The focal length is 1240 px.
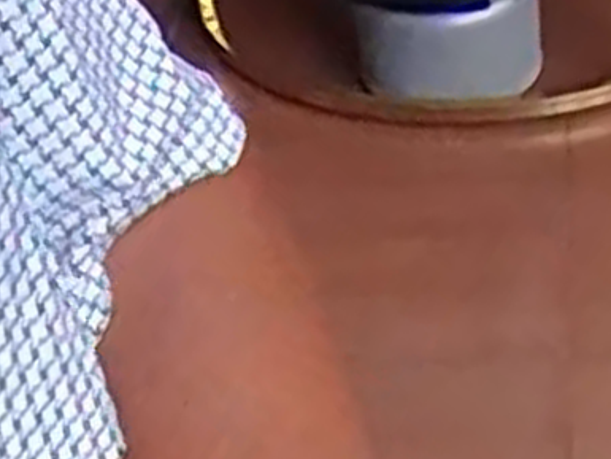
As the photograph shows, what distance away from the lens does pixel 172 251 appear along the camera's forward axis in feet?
1.136

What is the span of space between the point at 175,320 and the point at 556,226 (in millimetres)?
898

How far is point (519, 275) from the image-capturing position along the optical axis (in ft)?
3.802

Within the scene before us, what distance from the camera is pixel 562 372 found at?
106.6 centimetres

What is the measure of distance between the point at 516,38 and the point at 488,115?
0.341 feet

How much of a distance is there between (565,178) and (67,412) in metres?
1.023

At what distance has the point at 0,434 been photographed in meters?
0.246

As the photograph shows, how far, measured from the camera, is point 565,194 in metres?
1.219

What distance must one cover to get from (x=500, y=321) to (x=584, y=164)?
216mm

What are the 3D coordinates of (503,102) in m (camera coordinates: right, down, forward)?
(0.215, -0.138, 1.334)

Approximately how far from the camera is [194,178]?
357 millimetres

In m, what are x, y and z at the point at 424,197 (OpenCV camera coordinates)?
(0.122, -0.033, 1.275)

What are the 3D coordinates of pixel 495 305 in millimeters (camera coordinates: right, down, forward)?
(176, 71, 1145)

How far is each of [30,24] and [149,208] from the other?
7.4 cm

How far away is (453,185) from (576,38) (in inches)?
14.71

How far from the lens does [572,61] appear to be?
1.560 meters

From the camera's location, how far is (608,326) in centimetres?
109.1

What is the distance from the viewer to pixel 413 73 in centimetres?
137.7
